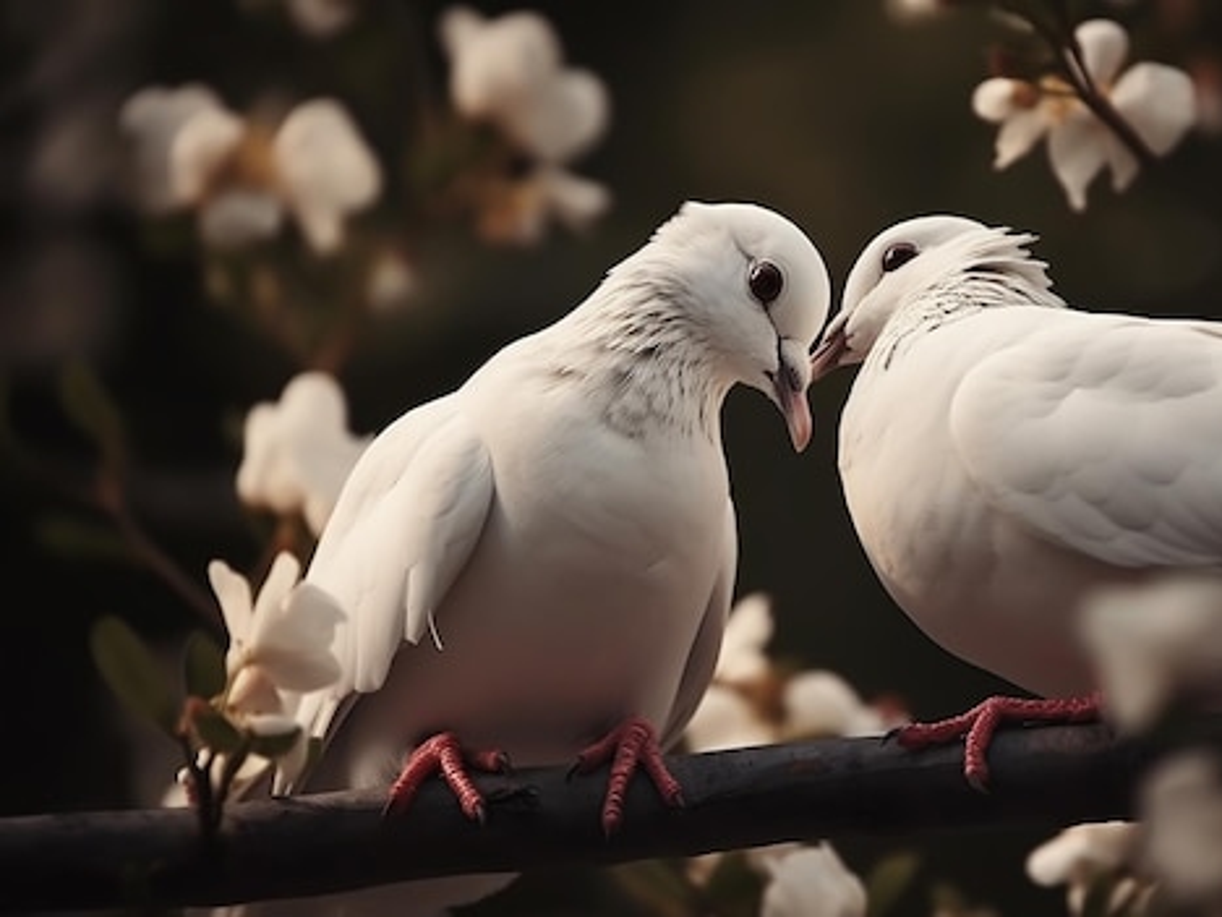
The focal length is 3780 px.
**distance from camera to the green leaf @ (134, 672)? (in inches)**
33.5 in

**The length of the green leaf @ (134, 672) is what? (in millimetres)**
30 mm

